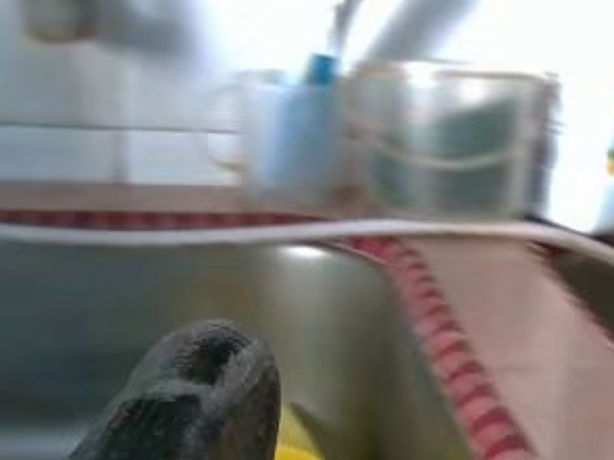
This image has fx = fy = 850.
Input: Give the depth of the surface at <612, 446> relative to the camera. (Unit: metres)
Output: The surface at <612, 446> appears at a camera distance of 0.284 m.
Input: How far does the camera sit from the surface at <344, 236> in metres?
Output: In this image, the depth of the surface at <344, 236> is roughly 0.499 m.
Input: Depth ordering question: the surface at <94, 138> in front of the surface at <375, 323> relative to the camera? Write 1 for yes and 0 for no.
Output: 0
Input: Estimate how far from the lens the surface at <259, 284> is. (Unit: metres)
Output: The surface at <259, 284> appears at a camera distance of 0.512 m.
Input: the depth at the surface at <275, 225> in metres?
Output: The distance from the camera to the surface at <275, 225> is 0.512 m.
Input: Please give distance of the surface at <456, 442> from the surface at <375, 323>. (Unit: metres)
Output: The distance of the surface at <456, 442> from the surface at <375, 323> is about 0.162 m.
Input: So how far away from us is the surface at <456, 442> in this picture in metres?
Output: The z-distance from the camera to the surface at <456, 442> is 0.316 m.
